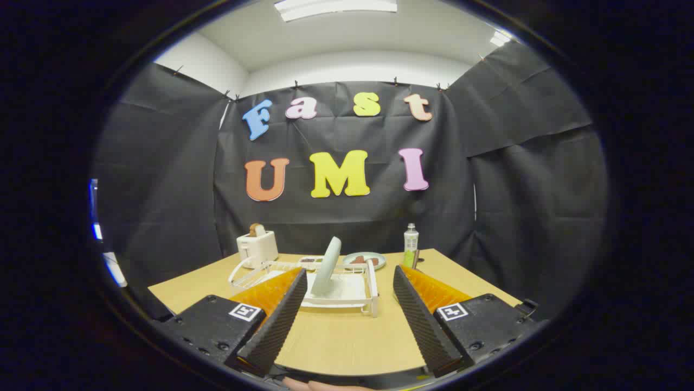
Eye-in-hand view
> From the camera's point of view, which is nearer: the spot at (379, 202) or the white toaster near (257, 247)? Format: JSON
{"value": "white toaster near (257, 247)"}
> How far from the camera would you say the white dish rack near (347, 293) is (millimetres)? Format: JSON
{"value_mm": 450}
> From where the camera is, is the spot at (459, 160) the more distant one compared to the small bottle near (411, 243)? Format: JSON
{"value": true}
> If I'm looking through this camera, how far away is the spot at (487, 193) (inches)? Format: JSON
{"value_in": 33}
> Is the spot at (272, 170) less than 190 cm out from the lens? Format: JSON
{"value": true}
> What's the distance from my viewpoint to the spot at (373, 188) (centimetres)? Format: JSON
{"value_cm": 101}
